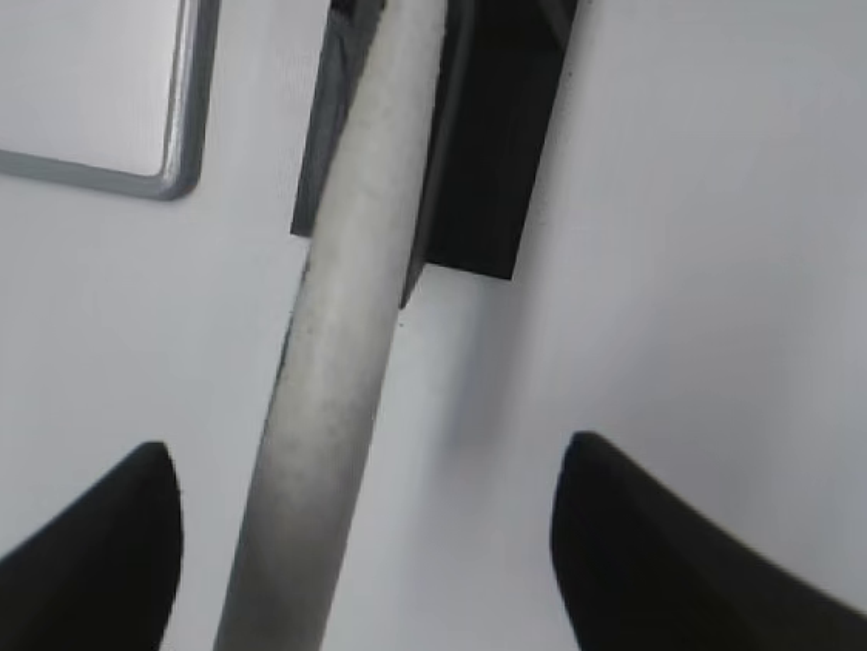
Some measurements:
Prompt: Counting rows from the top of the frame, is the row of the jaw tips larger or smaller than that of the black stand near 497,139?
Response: larger

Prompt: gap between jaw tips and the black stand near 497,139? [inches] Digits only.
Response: 6.3

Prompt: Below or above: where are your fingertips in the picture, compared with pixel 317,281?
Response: below

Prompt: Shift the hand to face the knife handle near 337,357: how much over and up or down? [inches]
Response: left by 0.2, up by 0.8

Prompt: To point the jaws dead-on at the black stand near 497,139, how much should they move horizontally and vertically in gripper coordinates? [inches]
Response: right by 1.8, up by 1.2

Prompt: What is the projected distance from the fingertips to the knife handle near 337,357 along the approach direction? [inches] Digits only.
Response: 0.4

